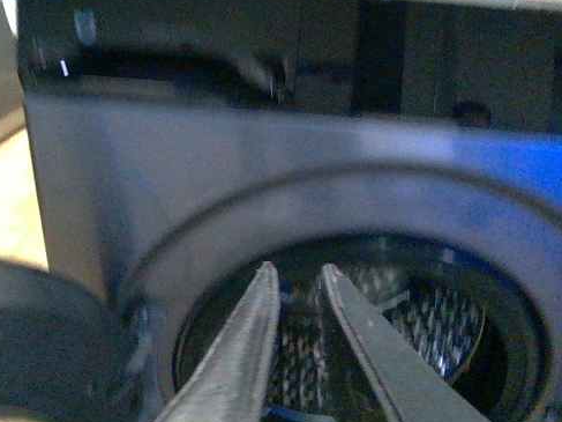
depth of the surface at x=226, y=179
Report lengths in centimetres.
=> 33 cm, roughly.
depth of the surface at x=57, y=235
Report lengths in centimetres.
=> 35 cm, roughly.
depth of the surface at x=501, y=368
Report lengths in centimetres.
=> 45 cm, roughly.
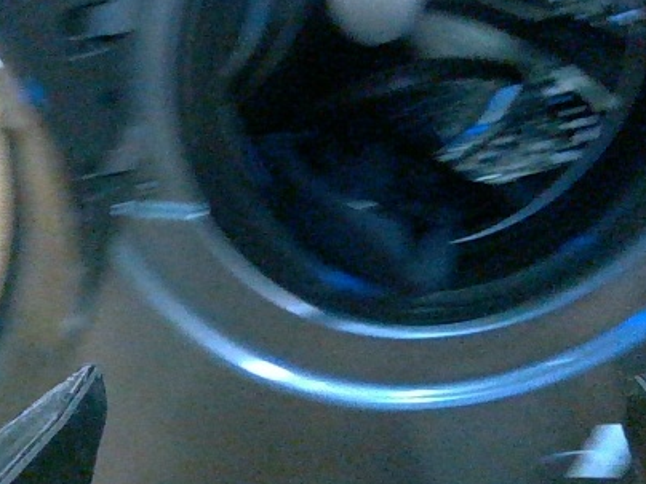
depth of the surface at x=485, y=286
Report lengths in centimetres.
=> 54 cm, roughly.
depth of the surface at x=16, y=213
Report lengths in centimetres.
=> 33 cm, roughly.
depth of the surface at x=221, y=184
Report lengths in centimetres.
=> 46 cm, roughly.
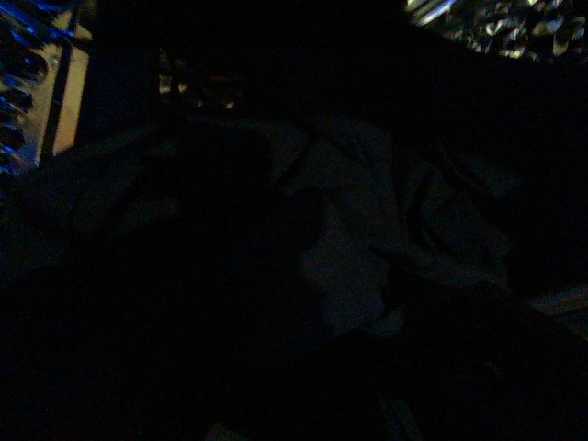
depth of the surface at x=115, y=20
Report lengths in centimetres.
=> 30 cm, roughly.
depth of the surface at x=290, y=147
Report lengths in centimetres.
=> 18 cm, roughly.
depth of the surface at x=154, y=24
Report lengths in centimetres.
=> 30 cm, roughly.
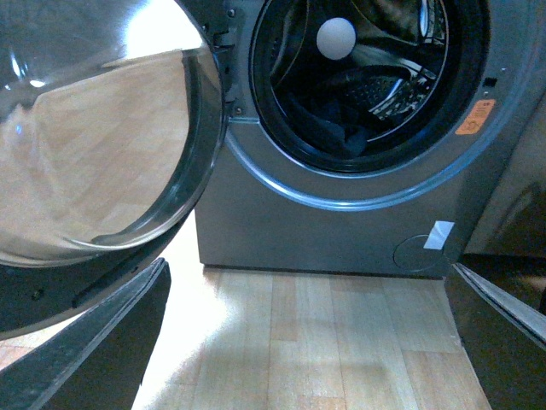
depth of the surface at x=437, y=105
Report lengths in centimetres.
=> 65 cm, roughly.
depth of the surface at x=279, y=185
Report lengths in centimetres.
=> 70 cm, roughly.
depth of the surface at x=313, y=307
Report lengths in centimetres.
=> 80 cm, roughly.
